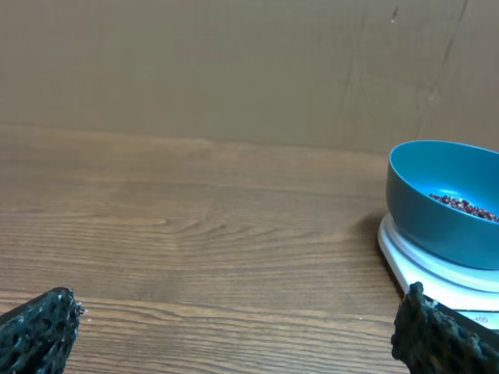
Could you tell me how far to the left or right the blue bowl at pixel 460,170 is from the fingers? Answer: Right: 10.1 in.
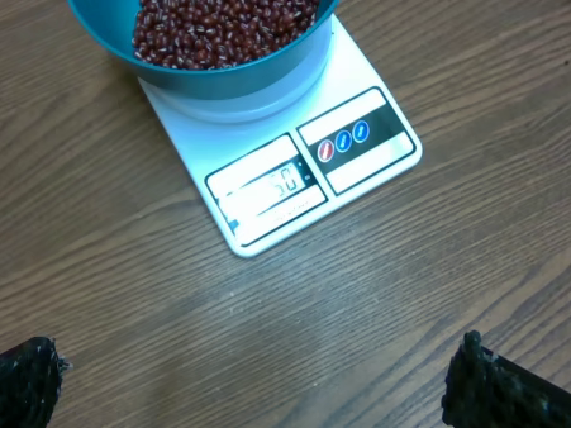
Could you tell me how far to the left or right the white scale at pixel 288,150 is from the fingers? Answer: Right: 0.8 in.
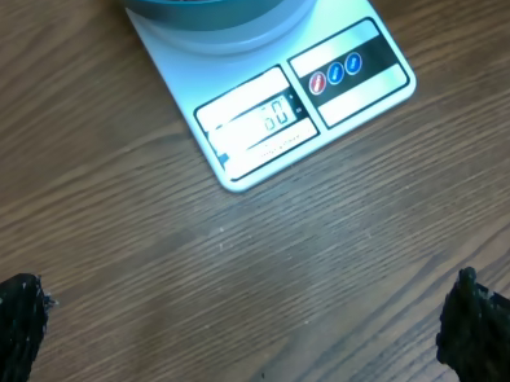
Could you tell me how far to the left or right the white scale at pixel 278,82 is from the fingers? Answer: Right: 0.8 in.
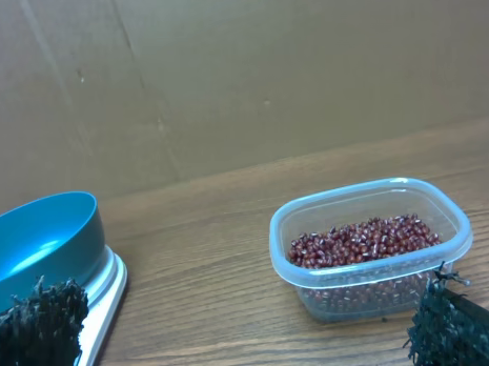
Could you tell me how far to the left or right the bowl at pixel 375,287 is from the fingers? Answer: Right: 3.6 in.
